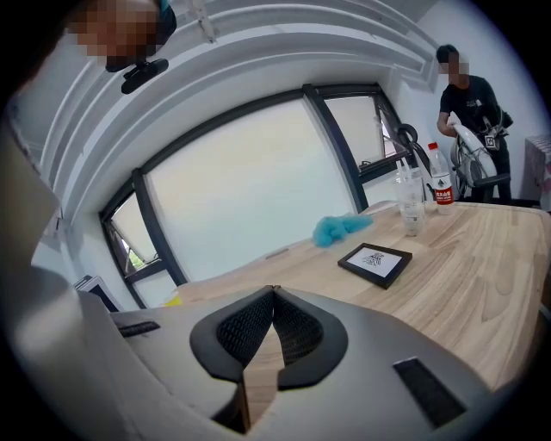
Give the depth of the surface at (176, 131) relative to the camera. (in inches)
27.7
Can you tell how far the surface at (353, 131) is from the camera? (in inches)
38.7
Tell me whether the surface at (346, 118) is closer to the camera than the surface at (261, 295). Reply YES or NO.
NO.
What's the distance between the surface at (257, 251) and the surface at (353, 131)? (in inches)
54.6
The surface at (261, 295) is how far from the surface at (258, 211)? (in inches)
33.8
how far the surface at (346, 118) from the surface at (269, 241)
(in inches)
51.9
